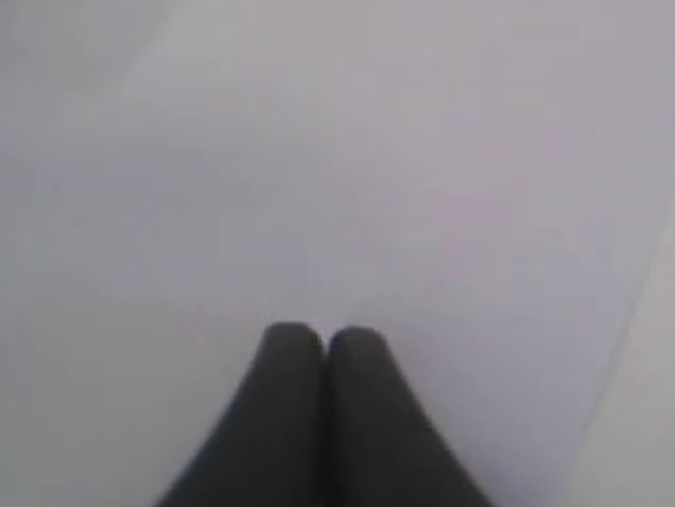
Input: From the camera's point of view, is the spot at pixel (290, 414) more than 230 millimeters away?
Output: nope
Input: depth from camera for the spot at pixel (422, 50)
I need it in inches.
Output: approx. 5.6 inches
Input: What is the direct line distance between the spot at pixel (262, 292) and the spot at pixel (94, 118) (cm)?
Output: approx. 3.2 centimeters
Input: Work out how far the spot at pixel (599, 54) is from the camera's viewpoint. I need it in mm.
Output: approx. 142 millimeters
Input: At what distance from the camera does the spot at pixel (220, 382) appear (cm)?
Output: approx. 13.3 centimeters
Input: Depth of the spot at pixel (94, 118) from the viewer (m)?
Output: approx. 0.138 meters
